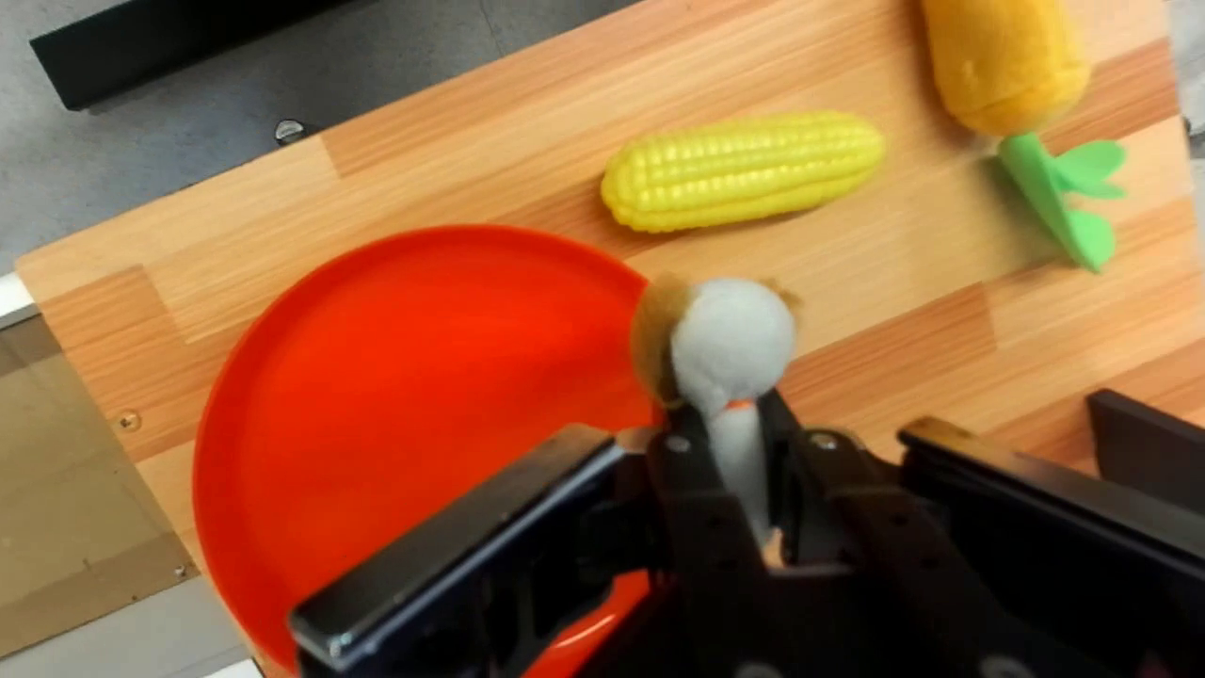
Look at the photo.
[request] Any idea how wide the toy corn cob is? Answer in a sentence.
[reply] To grasp the toy corn cob, the gripper must open about 0.032 m.
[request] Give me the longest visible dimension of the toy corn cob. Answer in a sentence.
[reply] From one end to the other, the toy corn cob is roughly 0.096 m.
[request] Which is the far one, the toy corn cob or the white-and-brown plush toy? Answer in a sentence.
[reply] Measured from the camera, the farther of the toy corn cob and the white-and-brown plush toy is the toy corn cob.
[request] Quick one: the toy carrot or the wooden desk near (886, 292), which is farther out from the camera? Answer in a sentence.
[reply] As for the wooden desk and the toy carrot, the farther away is the wooden desk.
